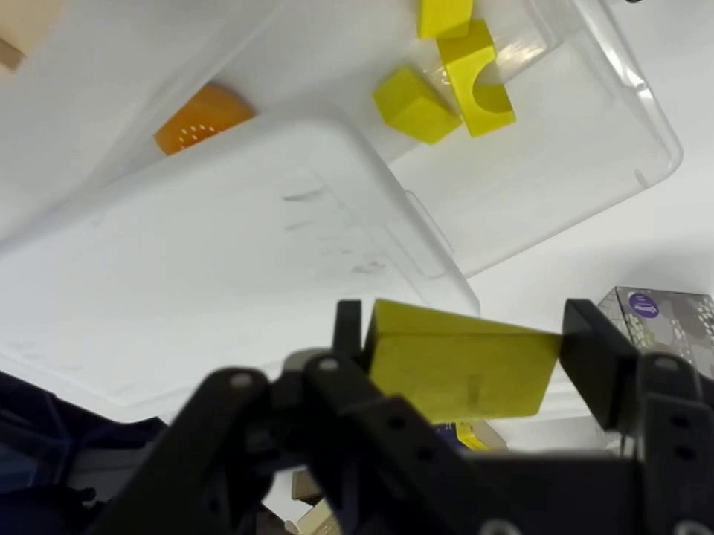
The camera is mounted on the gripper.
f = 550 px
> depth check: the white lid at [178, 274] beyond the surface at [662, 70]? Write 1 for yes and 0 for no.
0
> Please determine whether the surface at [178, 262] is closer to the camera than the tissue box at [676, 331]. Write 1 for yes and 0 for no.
1
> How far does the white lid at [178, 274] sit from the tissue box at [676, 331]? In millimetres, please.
477
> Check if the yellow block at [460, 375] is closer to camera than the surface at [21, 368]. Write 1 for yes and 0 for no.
1
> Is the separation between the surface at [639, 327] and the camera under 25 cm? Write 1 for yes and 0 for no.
0
